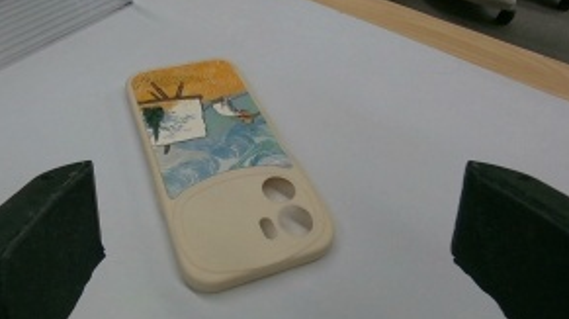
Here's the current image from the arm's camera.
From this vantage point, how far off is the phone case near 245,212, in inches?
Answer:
8.6 inches.
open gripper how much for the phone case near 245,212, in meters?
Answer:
0.076 meters.
